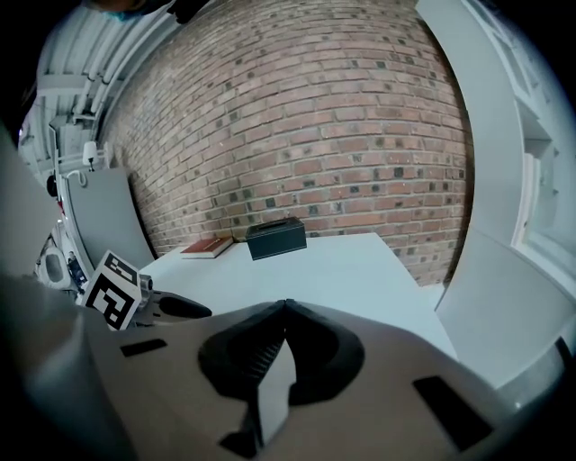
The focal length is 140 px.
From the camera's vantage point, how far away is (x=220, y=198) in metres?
0.601

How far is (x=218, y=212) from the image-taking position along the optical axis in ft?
2.073

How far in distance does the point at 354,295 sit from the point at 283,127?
1.899ft

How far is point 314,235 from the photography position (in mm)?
573

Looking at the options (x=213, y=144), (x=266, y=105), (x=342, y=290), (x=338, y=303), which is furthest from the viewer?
(x=213, y=144)

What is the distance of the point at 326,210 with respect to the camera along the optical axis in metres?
0.524

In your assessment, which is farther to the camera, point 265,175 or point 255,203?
point 255,203

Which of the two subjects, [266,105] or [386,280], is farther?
[266,105]

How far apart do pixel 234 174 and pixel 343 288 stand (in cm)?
58.3

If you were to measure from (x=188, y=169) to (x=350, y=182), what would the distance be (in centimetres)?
76.8

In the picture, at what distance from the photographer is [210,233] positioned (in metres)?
0.690

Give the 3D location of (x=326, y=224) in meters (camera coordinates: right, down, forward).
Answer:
(0.155, -0.025, 0.546)

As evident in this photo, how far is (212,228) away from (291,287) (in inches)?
22.36

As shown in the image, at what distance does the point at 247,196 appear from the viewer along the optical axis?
1.877 feet

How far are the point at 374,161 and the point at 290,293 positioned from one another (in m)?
0.520

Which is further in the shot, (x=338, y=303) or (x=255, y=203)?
(x=255, y=203)

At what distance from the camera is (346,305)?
233mm

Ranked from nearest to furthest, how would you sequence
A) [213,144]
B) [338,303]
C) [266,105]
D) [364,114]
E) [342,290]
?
[338,303] < [342,290] < [364,114] < [266,105] < [213,144]

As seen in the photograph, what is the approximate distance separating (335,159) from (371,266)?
14.90 inches

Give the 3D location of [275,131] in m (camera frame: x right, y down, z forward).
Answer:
(-0.048, -0.381, 0.449)

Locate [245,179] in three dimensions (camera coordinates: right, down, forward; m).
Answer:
(-0.185, -0.218, 0.545)

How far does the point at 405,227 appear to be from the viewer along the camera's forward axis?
470mm

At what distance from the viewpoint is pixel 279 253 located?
467mm
